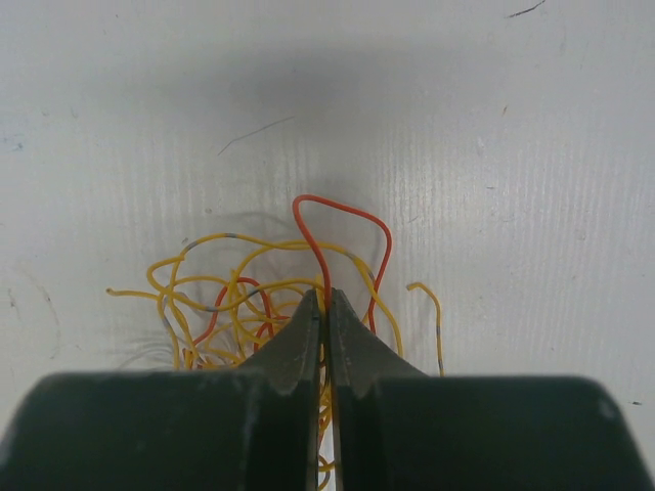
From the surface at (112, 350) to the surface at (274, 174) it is 4.3 in.
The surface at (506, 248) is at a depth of 6.5 in.
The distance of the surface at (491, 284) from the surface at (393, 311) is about 1.7 in.
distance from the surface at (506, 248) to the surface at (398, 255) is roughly 1.8 in
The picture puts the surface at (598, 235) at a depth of 6.4 in.
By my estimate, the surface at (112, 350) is 7.1 in from the camera.
